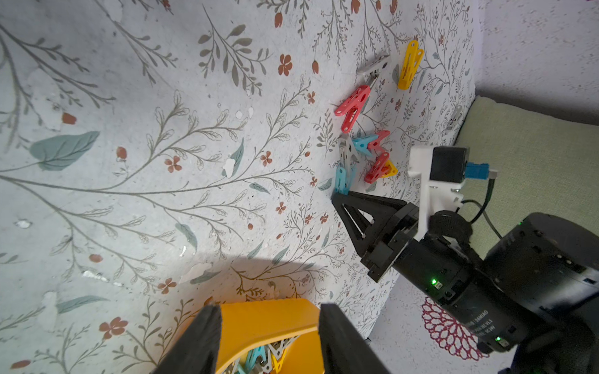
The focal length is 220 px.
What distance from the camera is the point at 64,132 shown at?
11.0cm

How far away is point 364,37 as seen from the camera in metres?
0.260

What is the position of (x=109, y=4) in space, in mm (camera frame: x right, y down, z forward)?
(-100, -90, 109)

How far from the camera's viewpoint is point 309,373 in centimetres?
34.7

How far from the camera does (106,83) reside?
0.383 ft

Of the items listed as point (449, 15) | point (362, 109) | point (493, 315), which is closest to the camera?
point (493, 315)

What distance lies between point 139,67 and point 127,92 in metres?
0.016

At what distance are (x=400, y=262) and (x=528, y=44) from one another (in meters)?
0.547

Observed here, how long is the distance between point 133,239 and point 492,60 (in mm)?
762

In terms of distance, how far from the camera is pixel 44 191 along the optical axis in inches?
4.33

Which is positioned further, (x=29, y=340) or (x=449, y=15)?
(x=449, y=15)

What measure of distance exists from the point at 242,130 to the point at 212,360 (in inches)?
6.01

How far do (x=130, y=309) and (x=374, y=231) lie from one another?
0.828 feet

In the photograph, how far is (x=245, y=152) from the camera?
0.646 feet

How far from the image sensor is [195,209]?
18.0 centimetres

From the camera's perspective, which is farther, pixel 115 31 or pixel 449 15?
pixel 449 15

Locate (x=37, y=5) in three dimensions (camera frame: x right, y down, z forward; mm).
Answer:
(-121, -79, 91)

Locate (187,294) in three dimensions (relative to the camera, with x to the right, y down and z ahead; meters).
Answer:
(-0.106, 0.096, 0.201)

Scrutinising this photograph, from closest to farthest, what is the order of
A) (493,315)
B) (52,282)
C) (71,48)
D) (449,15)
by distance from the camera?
(71,48), (52,282), (493,315), (449,15)

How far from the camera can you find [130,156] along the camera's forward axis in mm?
135

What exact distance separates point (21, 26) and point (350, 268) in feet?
1.581

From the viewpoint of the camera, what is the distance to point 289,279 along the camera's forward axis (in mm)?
314

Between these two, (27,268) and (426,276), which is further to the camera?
(426,276)
